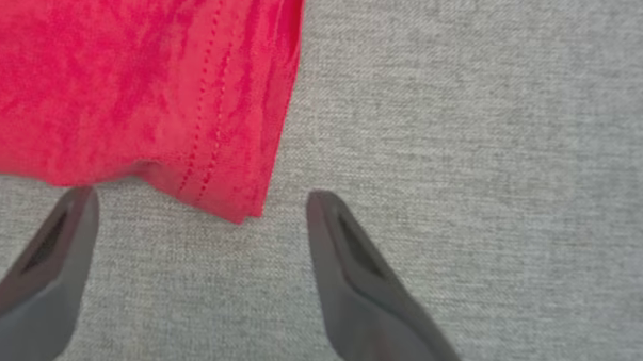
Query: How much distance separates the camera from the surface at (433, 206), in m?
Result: ~0.155 m
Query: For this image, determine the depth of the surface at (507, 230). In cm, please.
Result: ~15.7 cm
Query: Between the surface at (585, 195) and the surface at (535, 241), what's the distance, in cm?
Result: ~1.8 cm
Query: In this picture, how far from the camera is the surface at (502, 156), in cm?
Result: ~15.8 cm
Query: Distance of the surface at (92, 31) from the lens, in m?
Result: ~0.134 m
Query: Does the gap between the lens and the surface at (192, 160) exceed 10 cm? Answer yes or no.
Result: Yes
